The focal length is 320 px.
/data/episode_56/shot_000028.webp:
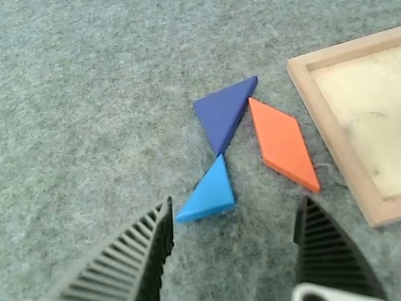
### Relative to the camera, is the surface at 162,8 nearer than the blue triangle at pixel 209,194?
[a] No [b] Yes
a

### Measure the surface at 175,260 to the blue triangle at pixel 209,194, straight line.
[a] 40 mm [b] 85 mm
a

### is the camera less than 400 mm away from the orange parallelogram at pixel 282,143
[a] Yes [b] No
a

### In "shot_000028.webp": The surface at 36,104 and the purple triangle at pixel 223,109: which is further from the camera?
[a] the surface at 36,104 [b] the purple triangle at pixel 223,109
a

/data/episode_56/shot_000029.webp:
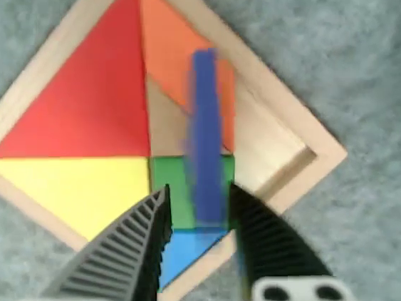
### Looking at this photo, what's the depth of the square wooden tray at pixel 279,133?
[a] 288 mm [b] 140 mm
b

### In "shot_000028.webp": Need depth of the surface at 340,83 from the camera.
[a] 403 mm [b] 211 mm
b

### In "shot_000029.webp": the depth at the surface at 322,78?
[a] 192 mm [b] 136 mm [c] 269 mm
b

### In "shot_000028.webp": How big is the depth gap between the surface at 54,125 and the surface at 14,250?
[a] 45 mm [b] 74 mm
a

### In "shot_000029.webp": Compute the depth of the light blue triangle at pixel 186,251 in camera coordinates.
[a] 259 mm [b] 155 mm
b

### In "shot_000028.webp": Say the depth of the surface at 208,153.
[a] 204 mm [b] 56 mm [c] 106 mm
a

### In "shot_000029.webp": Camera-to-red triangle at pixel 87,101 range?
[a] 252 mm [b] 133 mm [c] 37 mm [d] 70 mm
b

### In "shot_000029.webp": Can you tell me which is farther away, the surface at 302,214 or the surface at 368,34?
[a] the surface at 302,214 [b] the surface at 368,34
a

